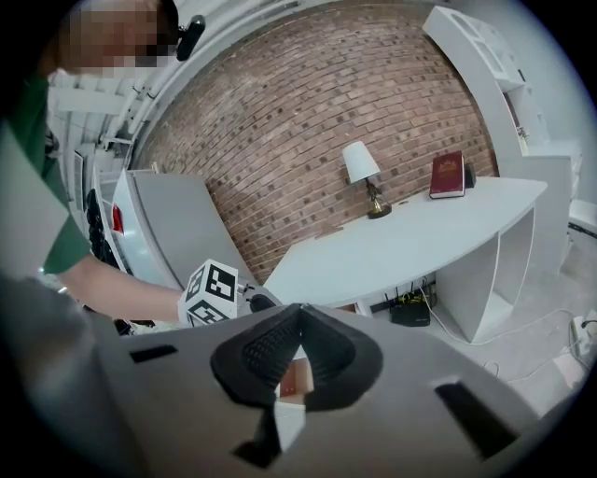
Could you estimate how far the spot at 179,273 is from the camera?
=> From where the picture was taken, the spot at 179,273 is about 20.4 in away.
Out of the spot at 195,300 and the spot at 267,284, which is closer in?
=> Depth-wise, of the spot at 195,300 and the spot at 267,284, the nearer is the spot at 195,300.
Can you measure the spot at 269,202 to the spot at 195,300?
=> Taking depth into account, the spot at 269,202 and the spot at 195,300 are 31.6 in apart.
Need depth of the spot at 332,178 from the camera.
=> Measured from the camera, the spot at 332,178 is 30.8 in away.
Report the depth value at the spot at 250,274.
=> In this image, the depth of the spot at 250,274 is roughly 38.9 in.
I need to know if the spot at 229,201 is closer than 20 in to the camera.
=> No.
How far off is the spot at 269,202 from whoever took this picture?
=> The depth of the spot at 269,202 is 35.3 in.
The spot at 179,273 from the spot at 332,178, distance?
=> distance from the spot at 179,273 to the spot at 332,178 is roughly 36.9 in
